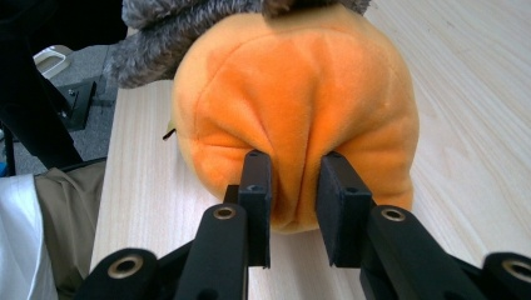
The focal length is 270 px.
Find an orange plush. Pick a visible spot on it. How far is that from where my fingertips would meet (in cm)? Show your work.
Where the fingertips would meet: at (286, 165), depth ~ 11.2 cm
Orange plush: at (293, 90), depth ~ 8.3 cm
Forward = object depth - fingertip depth = 8.3 - 11.2 = -2.9 cm
Right of the fingertips ~ 0.0 cm
Down from the fingertips ~ -2.5 cm
Distance = sqrt(forward**2 + right**2 + down**2) = sqrt((-2.9)**2 + 0.0**2 + (-2.5)**2) = 3.8 cm
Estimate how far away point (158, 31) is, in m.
0.13
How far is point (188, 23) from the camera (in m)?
0.12
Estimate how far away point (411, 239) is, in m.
0.06
